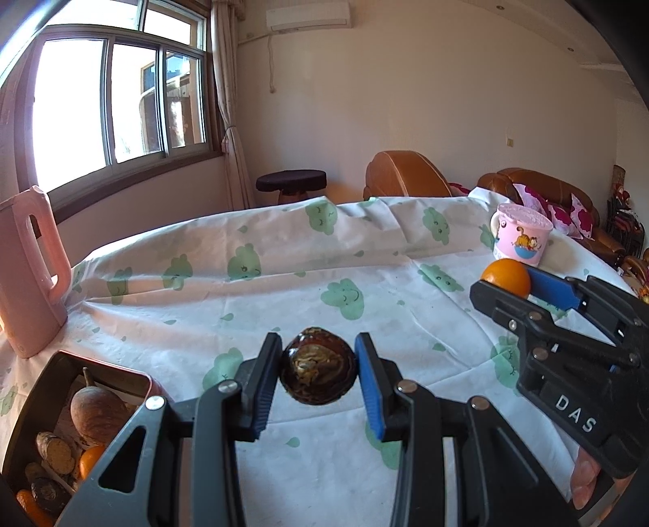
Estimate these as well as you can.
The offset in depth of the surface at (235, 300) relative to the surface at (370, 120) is -166.1 cm.
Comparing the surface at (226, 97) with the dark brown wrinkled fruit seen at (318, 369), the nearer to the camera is the dark brown wrinkled fruit seen at (318, 369).
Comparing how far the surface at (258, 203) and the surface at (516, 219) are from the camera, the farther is the surface at (258, 203).
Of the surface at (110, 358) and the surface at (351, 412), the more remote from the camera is the surface at (110, 358).
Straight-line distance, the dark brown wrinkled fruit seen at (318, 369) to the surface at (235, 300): 18.6 cm.
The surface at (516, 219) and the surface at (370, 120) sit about 216.2 cm from each other.
